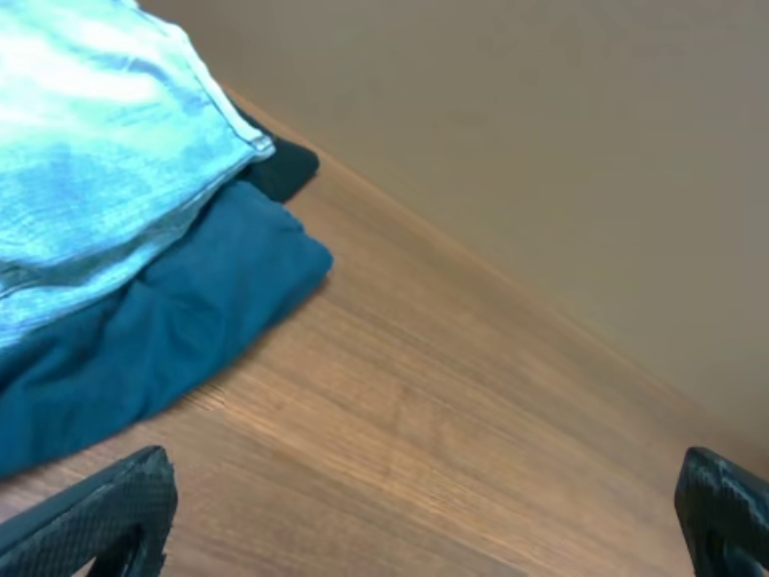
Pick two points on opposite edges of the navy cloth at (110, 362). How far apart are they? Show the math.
Actual size ≈ 5.6 cm
Edges: (78, 313), (147, 416)
Size in the image = √((147 − 78)² + (416 − 313)²) = 124 px
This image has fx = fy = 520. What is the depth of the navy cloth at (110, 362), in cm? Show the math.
Distance = focal length × actual size ÷ size in the image = 520 × 5.6 ÷ 124 = 23.5 cm
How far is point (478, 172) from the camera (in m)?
0.579
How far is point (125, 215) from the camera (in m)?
0.285
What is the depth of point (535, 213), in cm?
60.2
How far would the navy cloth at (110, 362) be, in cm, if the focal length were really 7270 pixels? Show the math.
Distance = focal length × actual size ÷ size in the image = 7270 × 5.6 ÷ 124 = 328.3 cm
